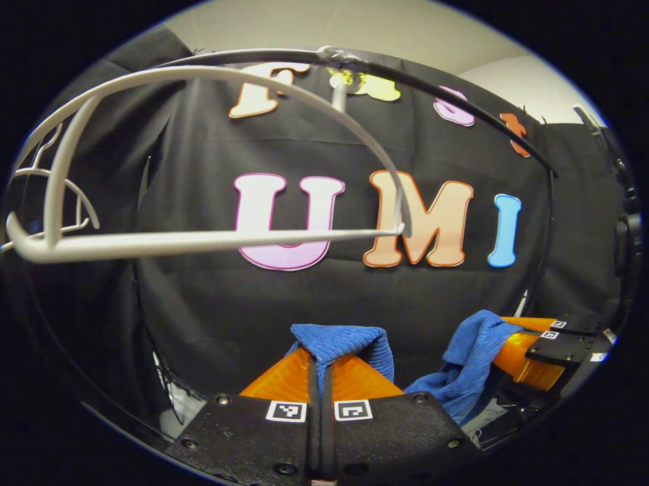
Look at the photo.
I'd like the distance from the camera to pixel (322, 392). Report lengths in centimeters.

7.6 centimeters

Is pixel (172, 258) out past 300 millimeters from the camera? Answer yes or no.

Yes

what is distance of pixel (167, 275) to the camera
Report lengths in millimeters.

525 millimeters

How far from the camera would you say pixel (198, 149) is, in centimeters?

52.4 centimeters

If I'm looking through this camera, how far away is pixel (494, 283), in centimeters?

54.3 centimeters

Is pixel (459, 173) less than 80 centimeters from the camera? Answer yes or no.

Yes

